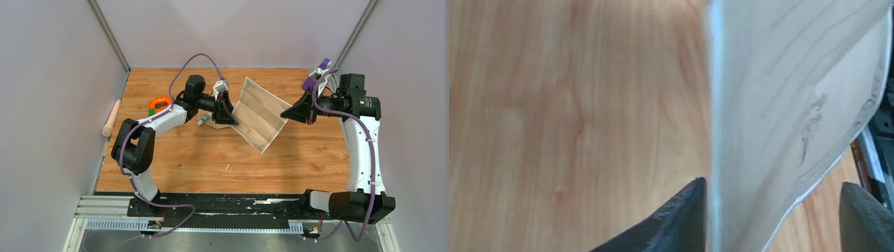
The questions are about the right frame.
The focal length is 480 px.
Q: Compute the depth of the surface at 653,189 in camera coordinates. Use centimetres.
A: Looks like 36.9 cm.
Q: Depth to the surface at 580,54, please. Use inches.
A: 16.4 in or so.
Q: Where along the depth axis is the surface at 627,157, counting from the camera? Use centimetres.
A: About 37.7 cm.
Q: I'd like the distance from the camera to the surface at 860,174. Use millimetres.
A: Around 459 mm.
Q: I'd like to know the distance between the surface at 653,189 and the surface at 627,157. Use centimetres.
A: About 3.1 cm, straight-line.
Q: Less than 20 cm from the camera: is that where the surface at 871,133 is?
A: No.
